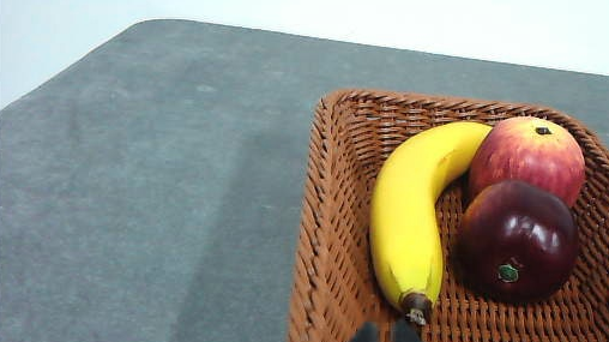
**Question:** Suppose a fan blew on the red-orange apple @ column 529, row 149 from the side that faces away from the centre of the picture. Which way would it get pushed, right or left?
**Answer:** Left.

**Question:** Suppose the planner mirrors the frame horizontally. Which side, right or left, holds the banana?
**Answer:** Left.

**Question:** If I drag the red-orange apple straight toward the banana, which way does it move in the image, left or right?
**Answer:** Left.

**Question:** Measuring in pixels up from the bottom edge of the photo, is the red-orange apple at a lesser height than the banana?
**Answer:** No.

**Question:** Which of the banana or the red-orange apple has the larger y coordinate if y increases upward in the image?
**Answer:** The red-orange apple.

